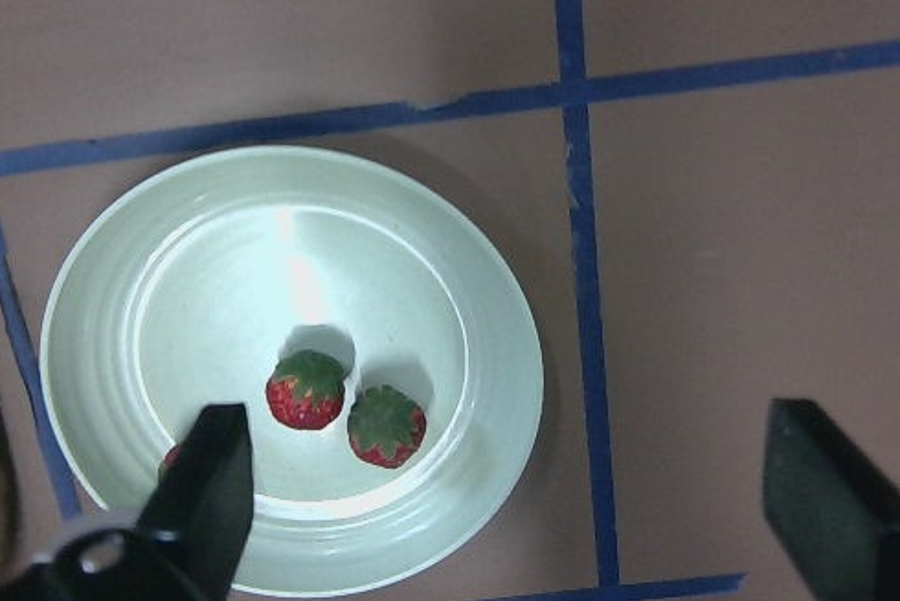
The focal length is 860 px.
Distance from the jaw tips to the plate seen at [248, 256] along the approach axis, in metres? Around 0.187m.
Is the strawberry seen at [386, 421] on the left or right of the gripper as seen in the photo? Left.
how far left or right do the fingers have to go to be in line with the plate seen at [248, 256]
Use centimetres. 9.5cm to the left.
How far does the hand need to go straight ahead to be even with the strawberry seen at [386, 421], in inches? Around 6.9in.
